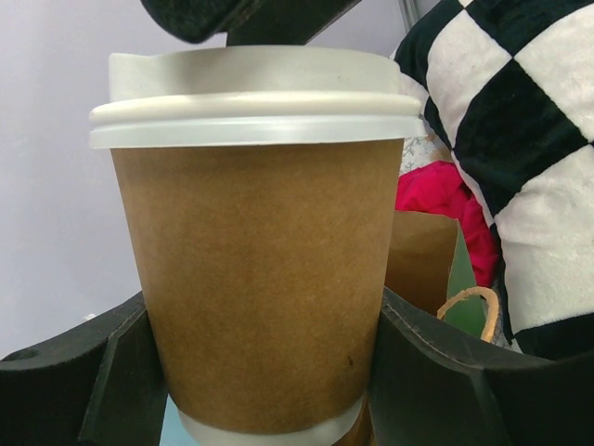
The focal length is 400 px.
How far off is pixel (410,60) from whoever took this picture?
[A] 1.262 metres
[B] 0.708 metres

[B] 0.708 metres

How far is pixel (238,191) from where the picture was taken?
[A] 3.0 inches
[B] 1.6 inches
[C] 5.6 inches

[A] 3.0 inches

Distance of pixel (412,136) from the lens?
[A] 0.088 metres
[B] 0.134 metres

[A] 0.088 metres

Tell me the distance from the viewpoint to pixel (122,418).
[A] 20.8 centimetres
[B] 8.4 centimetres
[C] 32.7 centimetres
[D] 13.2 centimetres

[B] 8.4 centimetres

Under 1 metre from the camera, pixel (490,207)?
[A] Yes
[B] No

[A] Yes

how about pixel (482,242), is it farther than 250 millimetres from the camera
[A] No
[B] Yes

[B] Yes

